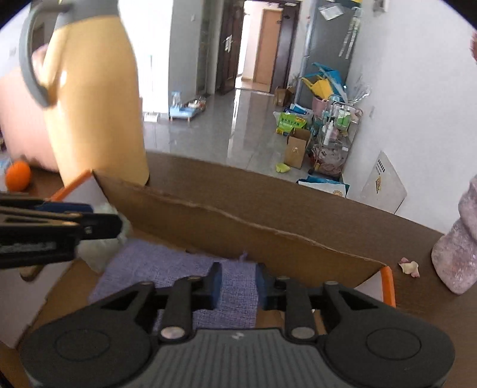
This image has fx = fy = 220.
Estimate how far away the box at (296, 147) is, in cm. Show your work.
True span ≈ 16.7 cm
Edge pixels: (286, 144), (305, 150)
Span in pixels = sqrt((305 - 286)^2 + (150 - 144)^2) = 20 px
Distance from the camera = focal length * true span / span in pixels = 220 * 16.7 / 20 = 183.7 cm
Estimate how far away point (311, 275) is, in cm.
20.4
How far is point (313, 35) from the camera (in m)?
1.816
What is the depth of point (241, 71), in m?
3.914
